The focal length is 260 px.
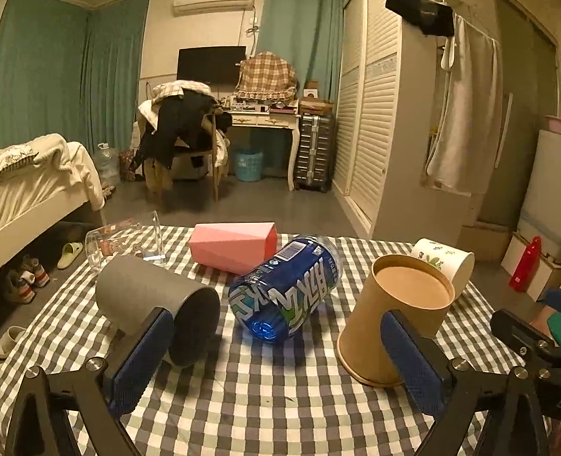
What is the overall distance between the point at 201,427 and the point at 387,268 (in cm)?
19.4

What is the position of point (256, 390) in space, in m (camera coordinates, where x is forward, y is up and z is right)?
(0.170, -0.127, -0.018)

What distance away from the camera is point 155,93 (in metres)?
1.38

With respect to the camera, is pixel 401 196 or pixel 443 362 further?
pixel 401 196

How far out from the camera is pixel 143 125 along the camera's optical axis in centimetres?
163.9

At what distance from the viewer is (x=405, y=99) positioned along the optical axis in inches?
39.98

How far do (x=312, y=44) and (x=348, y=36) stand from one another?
0.41m

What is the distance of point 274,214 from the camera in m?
1.87

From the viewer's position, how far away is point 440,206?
1.24 meters

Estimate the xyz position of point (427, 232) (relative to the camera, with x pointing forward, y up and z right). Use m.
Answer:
(1.318, -0.021, 0.864)

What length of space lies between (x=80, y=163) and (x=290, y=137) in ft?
6.31

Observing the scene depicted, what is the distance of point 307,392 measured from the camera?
17.2cm

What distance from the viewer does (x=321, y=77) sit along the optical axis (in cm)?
234.2

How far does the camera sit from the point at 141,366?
7.0 centimetres

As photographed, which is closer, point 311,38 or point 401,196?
point 401,196

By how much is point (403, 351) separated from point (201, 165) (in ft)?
8.00

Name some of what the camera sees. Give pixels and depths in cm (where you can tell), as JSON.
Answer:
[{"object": "bed", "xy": [17, 187]}, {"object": "brown paper cup", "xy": [372, 331], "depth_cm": 17.3}, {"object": "grey cup", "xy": [153, 299], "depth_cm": 16.2}, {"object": "clear glass mug", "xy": [120, 241]}, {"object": "wardrobe", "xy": [373, 121], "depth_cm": 150.5}, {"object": "pink faceted cup", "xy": [232, 245], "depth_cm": 28.2}]

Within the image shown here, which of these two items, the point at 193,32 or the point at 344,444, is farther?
the point at 193,32
